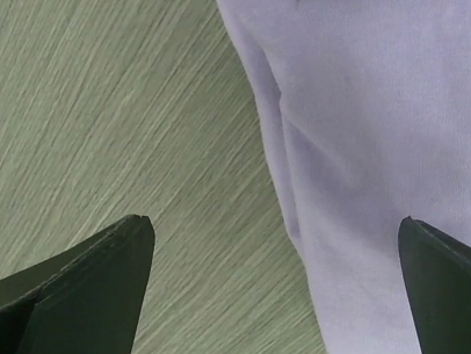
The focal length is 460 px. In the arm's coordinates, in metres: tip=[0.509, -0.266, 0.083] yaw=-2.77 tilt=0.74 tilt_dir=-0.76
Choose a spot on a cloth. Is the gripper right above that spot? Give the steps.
Cloth: at (432, 85)
Spot straight below the gripper: (325, 181)
Error right in the image ≈ 0.045 m
Error up in the image ≈ 0.044 m
Image right, in the arm's axes = (cos(yaw), sin(yaw)) = (cos(-2.77), sin(-2.77)) = (-0.932, -0.363)
Image up, in the arm's axes = (-sin(yaw), cos(yaw)) = (0.363, -0.932)
Move = error right × image right + error up × image up = 0.045 × (-0.932, -0.363) + 0.044 × (0.363, -0.932) = (-0.026, -0.057) m
Goal = tip + move = (0.509, -0.266) + (-0.026, -0.057) = (0.483, -0.323) m
Length of the move = √((-0.026)² + (-0.057)²) = 0.063 m
Lined up (within 0.02 m)? 0.063 ≥ 0.02, so no
